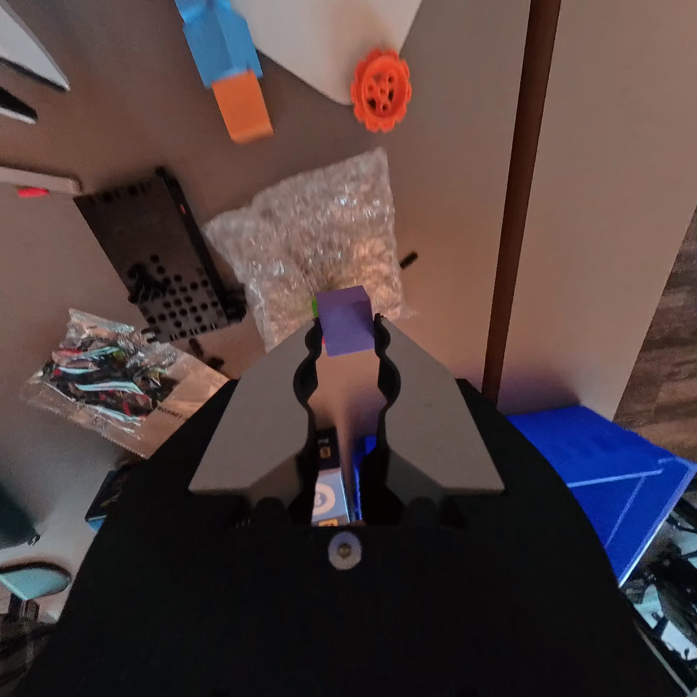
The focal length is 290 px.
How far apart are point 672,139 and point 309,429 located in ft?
1.176

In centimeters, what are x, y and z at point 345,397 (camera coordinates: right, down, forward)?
(-0.3, 5.0, 30.0)

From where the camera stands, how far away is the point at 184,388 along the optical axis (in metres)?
0.263

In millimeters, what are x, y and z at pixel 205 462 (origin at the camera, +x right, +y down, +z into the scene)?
(-33, 26, 68)

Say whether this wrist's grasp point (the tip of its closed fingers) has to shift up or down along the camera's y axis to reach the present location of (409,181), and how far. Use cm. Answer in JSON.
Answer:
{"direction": "up", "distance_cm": 11.1}

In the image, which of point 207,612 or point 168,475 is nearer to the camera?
point 207,612

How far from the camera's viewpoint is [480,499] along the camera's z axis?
6.1cm

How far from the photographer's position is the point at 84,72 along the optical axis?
173 millimetres

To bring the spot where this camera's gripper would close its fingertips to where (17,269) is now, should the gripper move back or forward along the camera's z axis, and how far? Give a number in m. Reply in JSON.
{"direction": "forward", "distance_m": 0.061}

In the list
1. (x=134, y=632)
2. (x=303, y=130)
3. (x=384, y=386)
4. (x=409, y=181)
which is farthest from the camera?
(x=409, y=181)

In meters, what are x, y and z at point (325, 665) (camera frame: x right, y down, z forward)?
(-0.003, 0.041, 0.038)

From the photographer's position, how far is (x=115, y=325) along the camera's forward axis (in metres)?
0.217

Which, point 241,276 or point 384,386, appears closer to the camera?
point 384,386

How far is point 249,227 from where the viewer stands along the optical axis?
0.190 m

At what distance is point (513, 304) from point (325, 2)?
0.842ft

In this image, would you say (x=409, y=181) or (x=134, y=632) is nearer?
(x=134, y=632)

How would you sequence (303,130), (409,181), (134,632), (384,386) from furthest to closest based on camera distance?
(409,181)
(303,130)
(384,386)
(134,632)

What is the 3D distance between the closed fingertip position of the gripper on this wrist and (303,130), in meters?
0.144

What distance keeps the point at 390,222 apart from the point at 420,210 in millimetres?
38

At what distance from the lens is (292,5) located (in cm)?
16.9

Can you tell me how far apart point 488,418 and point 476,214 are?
0.697 ft

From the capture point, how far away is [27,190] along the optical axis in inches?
7.54

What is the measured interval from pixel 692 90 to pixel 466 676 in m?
0.380

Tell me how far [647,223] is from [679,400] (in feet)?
5.952

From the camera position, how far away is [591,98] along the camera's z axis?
211 mm

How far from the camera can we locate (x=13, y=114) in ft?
0.483

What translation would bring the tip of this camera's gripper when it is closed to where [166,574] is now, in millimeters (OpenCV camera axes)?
(-29, 51, -106)
